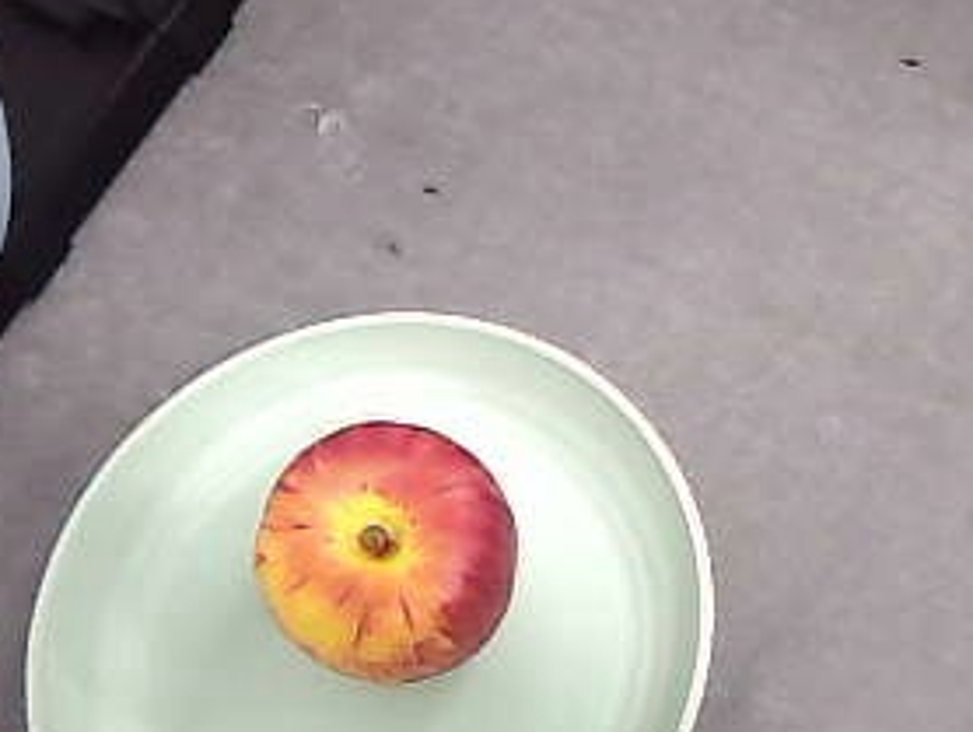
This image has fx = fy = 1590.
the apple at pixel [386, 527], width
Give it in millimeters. Approx. 71 millimeters.
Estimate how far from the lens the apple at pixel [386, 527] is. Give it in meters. Approx. 0.44 meters.
